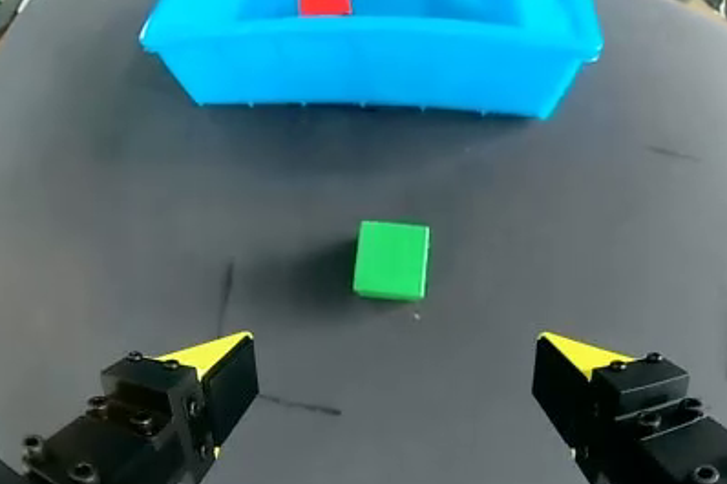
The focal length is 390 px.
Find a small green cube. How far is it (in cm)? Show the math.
Location: (389, 247)
Endpoints: (388, 299), (395, 222)
Span in pixels = √((395 − 388)² + (299 − 222)²) = 77 px
Actual span ≈ 3.2 cm
Depth = focal length × actual span ÷ span in pixels = 390 × 3.2 ÷ 77 = 16.2 cm
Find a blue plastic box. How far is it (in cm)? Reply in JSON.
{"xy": [484, 41], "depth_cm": 15.1}
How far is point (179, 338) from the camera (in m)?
0.170
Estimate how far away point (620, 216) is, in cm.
19.7
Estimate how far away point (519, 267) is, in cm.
18.7
